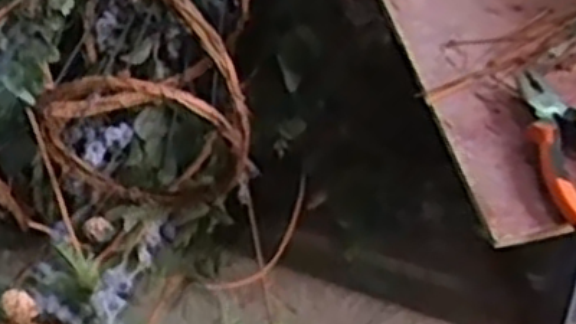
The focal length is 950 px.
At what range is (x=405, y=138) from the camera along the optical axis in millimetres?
1097

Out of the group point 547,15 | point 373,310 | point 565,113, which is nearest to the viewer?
point 565,113

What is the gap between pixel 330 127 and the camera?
1.041m

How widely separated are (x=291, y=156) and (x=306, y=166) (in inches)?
0.81

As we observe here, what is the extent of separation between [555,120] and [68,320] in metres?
0.429

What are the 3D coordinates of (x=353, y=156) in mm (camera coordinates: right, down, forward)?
(72, -7, 1060)

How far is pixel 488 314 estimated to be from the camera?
1.166 metres

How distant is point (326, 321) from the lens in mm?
1152

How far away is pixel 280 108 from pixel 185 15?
196 millimetres

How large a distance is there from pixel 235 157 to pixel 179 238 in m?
0.132

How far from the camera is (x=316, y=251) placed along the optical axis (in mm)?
1191

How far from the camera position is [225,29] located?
1.031 metres

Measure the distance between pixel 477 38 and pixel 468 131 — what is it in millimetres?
105

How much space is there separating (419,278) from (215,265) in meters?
0.255

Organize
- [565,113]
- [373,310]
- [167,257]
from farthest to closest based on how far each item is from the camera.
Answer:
[373,310]
[167,257]
[565,113]

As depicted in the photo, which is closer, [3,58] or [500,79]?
[500,79]

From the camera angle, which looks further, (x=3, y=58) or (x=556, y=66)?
(x=3, y=58)

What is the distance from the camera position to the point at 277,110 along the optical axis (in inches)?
40.19

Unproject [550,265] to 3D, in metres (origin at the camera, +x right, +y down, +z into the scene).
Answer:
(0.290, 0.114, 1.079)

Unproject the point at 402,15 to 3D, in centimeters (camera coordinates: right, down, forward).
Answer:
(10.1, -13.0, 84.2)

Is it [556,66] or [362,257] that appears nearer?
[556,66]

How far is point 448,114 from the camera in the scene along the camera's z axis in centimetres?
76.8

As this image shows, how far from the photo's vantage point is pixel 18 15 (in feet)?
3.282
